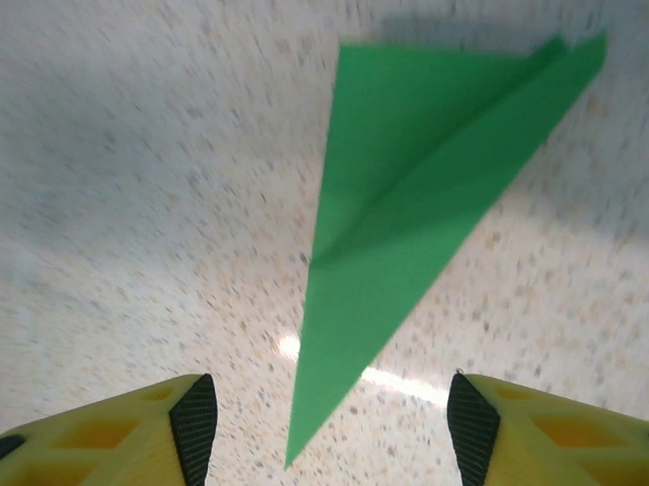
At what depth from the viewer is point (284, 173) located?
180mm

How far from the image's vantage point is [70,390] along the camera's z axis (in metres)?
0.28

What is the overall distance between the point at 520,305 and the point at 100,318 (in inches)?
9.46

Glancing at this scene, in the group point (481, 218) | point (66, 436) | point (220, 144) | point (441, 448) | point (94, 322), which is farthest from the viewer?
point (94, 322)

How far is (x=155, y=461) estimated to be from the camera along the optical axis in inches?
2.53

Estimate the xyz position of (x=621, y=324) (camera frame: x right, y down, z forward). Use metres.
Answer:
(0.101, 0.027, 0.135)

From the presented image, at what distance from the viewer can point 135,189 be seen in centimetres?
22.0

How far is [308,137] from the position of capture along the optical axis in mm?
172

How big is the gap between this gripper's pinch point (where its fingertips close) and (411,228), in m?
0.09

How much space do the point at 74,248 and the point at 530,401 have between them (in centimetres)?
26.8

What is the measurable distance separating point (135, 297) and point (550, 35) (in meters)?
0.24

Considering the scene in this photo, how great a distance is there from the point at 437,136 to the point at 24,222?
27.7 cm

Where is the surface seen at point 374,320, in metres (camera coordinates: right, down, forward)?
(0.021, 0.032, 0.172)

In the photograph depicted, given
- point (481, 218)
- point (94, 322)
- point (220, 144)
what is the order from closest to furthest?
point (481, 218) < point (220, 144) < point (94, 322)

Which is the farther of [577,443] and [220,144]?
[220,144]

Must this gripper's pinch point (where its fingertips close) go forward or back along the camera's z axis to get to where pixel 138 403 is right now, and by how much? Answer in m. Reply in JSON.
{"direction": "back", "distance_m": 0.019}

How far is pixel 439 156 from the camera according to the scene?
0.490 feet

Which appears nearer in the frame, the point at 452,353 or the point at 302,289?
the point at 452,353

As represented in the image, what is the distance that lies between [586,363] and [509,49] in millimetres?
115

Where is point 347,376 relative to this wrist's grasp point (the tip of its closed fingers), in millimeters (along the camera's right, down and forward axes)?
(8, 25, 89)

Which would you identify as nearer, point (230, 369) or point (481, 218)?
point (481, 218)

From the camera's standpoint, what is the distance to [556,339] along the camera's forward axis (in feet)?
0.47

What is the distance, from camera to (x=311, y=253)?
0.18 metres

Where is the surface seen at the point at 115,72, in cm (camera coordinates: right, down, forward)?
(-11.5, -9.5, 21.4)

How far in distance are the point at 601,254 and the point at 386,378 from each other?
96 millimetres

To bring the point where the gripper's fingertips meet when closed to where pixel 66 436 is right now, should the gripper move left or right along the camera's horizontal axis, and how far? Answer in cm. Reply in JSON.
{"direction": "left", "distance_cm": 4.4}

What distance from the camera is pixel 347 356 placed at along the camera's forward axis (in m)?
0.18
